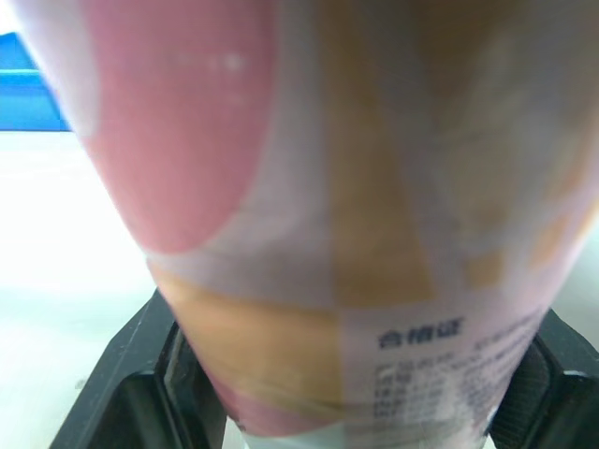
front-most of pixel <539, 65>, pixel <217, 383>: pixel <539, 65>
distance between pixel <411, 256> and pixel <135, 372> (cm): 4.6
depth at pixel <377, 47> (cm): 3.7
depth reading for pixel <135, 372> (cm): 5.8
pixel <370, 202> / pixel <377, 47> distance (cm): 1.7
